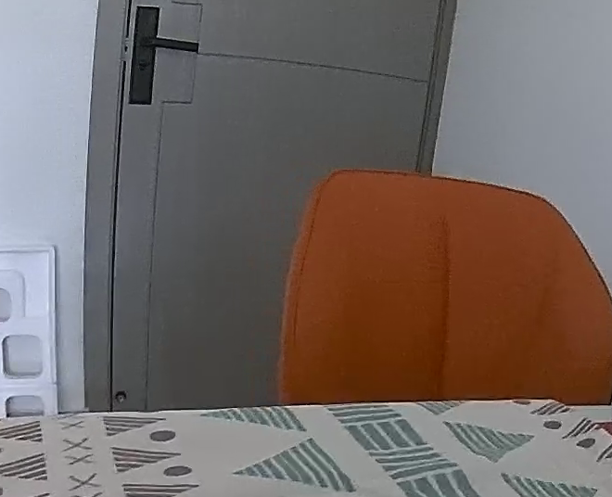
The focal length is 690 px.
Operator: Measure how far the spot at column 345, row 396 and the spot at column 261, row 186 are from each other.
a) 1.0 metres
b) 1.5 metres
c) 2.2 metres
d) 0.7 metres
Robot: a
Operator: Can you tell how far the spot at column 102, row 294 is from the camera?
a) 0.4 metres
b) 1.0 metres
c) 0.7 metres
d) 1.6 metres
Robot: d
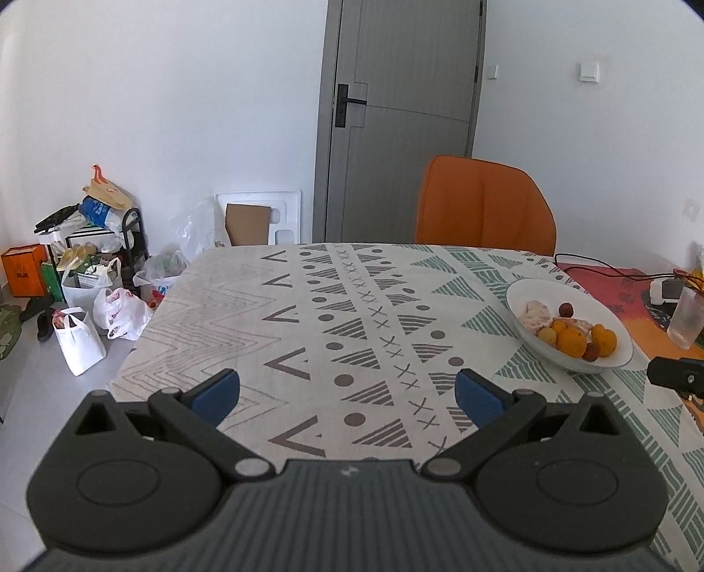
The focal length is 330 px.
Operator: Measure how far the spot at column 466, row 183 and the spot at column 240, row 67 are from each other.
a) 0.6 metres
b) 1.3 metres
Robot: b
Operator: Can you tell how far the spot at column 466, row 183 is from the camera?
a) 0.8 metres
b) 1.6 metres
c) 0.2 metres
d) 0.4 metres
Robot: a
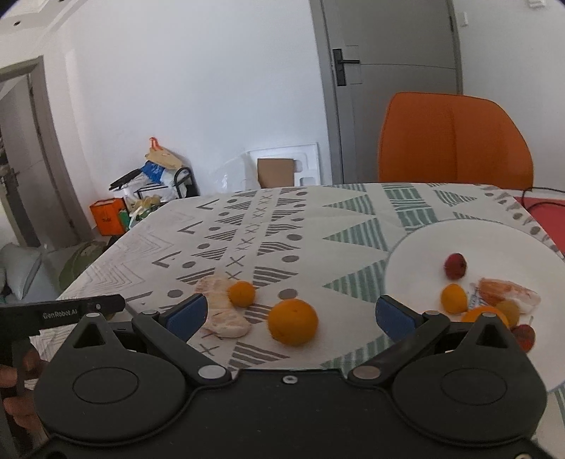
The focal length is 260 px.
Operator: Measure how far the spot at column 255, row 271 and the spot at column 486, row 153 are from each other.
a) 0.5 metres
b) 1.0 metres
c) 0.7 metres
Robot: c
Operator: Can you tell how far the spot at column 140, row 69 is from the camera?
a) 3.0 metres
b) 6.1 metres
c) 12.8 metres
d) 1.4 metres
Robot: d
